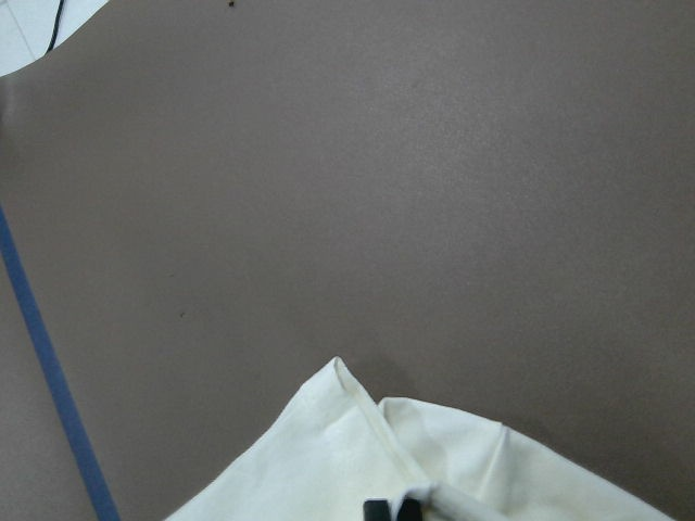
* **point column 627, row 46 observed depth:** 207mm
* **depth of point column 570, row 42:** 216mm
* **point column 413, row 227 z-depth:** 215mm
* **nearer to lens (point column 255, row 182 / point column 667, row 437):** point column 667, row 437
